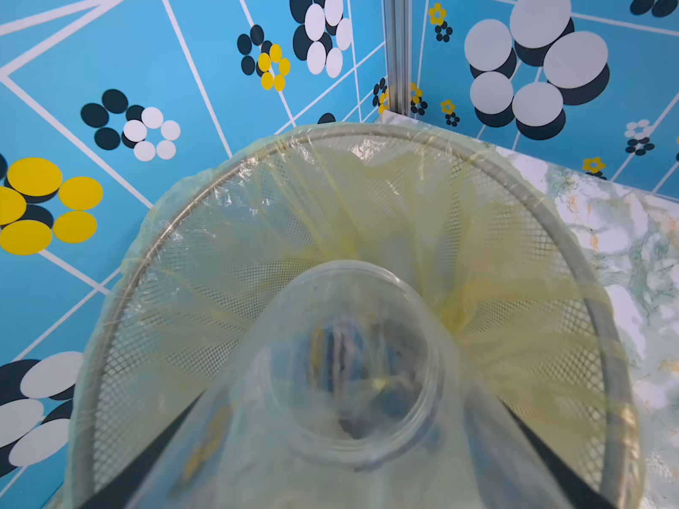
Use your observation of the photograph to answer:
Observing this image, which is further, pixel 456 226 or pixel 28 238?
pixel 28 238

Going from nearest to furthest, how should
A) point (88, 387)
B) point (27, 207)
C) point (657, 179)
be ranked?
point (88, 387) → point (27, 207) → point (657, 179)

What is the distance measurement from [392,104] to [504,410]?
659 mm

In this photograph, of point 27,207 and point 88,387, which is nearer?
point 88,387

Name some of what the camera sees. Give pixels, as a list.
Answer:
- clear open jar (354, 361)

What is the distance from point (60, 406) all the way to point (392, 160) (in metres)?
0.47

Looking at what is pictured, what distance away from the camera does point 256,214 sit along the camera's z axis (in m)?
0.23

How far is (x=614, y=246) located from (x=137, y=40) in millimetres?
622

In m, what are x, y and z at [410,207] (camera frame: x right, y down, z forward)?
(0.057, -0.036, 0.227)

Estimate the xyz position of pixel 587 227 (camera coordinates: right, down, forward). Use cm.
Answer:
(37.4, -3.9, 42.2)

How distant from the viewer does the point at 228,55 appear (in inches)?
12.47

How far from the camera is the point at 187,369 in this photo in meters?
0.20

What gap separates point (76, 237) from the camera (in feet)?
0.95

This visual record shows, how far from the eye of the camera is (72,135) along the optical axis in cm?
24.9

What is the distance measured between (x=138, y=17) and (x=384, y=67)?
1.401 ft

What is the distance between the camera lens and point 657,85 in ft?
1.23

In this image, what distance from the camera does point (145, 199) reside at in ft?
1.05

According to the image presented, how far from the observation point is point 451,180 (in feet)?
0.64
